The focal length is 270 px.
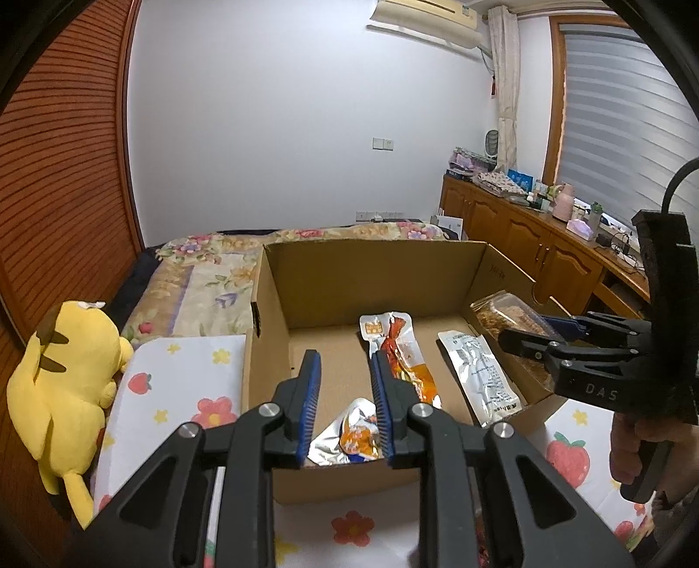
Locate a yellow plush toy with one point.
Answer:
(60, 385)

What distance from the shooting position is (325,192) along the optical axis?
1.96 m

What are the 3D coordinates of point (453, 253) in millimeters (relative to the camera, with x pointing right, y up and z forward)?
(142, 49, 339)

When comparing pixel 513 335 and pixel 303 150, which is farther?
pixel 303 150

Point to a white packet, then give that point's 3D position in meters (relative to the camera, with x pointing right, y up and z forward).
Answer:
(480,375), at (0.157, -0.101, 0.278)

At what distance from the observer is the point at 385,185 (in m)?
2.03

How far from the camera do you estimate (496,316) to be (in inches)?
6.96

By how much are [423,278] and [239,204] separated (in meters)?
1.85

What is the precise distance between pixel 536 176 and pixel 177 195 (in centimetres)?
269.3

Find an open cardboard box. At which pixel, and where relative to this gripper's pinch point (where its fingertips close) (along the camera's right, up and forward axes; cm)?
[371,271], offset (3.0, 5.7, 19.6)

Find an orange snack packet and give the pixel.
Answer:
(402, 358)

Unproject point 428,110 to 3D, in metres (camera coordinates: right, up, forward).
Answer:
(0.643, 1.421, 1.710)

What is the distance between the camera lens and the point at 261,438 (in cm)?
6.3

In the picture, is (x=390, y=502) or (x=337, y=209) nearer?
(x=390, y=502)

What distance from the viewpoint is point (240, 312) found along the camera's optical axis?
0.78 metres

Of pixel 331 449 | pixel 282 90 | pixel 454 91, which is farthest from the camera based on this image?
pixel 454 91

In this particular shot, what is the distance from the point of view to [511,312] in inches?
7.01

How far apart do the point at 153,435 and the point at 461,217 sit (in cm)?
218.3

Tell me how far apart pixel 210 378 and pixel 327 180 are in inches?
73.94

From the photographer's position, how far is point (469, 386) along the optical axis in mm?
274

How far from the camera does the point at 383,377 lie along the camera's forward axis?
9.4cm
